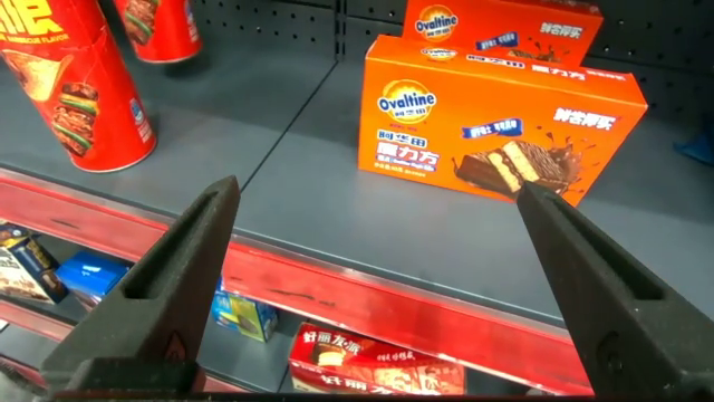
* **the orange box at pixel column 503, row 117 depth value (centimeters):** 24.4
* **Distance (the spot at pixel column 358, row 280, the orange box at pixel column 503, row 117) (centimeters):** 14.5
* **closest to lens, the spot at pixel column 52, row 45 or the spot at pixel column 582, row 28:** spot at pixel column 52, row 45
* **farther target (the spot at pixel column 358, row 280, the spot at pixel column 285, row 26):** spot at pixel column 285, row 26
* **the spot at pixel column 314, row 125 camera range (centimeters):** 35.5
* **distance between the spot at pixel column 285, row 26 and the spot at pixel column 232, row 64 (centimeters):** 8.0
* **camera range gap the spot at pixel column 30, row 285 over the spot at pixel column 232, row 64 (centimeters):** 17.1
